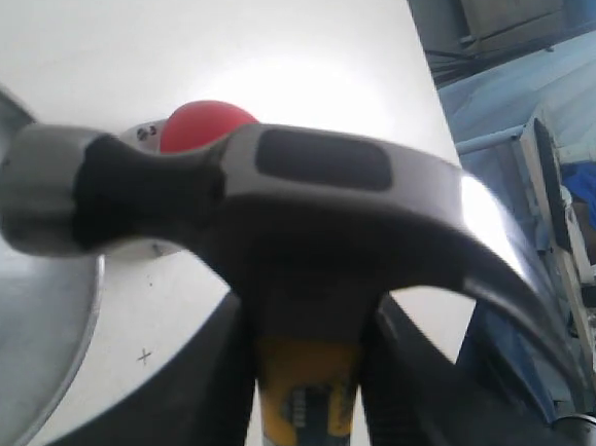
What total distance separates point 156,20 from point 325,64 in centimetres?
24.2

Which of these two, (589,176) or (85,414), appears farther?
(589,176)

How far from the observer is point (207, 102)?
1.051ft

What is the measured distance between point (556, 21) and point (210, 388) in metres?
3.730

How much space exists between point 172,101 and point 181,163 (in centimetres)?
31.2

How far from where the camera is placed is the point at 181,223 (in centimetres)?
7.7

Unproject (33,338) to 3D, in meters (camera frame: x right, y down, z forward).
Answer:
(-0.130, 0.057, 0.258)

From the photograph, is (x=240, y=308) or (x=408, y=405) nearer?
(x=408, y=405)

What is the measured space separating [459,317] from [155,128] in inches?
22.87

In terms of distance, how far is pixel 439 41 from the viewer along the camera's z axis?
331.2 centimetres

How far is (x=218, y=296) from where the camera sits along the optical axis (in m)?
0.374

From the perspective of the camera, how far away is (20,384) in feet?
0.820

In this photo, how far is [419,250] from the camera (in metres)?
0.073

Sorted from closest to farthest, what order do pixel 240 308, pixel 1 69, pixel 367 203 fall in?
pixel 367 203 < pixel 240 308 < pixel 1 69

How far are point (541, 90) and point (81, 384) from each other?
2.333 metres

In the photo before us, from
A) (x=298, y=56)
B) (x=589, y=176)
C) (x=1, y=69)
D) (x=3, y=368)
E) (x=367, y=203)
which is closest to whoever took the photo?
(x=367, y=203)

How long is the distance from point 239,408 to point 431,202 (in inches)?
2.13

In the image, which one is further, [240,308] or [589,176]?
[589,176]

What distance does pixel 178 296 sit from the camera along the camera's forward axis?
1.132ft

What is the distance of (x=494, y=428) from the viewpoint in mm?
67

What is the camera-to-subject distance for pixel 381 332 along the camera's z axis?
96mm

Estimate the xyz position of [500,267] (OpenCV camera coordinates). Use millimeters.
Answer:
(30, 7, 76)

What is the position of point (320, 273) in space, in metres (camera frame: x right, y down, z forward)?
(0.003, 0.008, 0.077)
